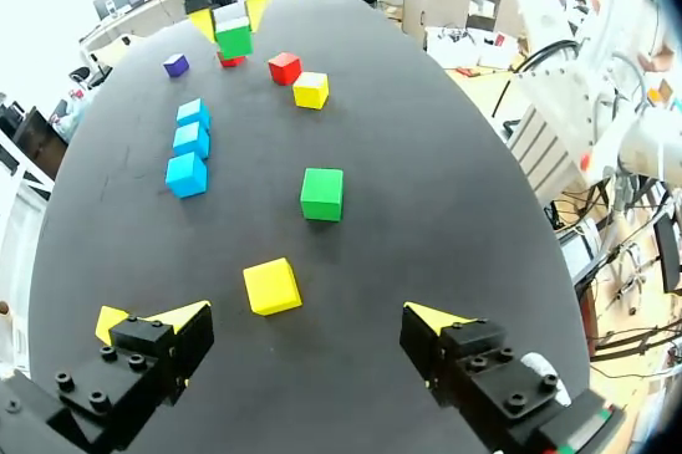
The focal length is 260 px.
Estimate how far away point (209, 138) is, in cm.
28.2
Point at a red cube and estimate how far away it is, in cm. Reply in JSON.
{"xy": [286, 65], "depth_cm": 28.6}
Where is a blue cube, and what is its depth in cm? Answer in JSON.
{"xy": [187, 173], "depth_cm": 22.1}
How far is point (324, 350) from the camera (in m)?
0.167
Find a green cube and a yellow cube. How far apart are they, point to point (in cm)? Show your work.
Green cube: pixel (322, 185), depth ≈ 19.6 cm
Yellow cube: pixel (273, 291), depth ≈ 16.3 cm
Offset across the image ≈ 7.9 cm
Depth offset = 19.6 − 16.3 = 3.3 cm
Distance = √(offset across the image² + depth offset²) = √(7.9² + 3.3²) = 8.6 cm
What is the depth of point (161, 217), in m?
0.239
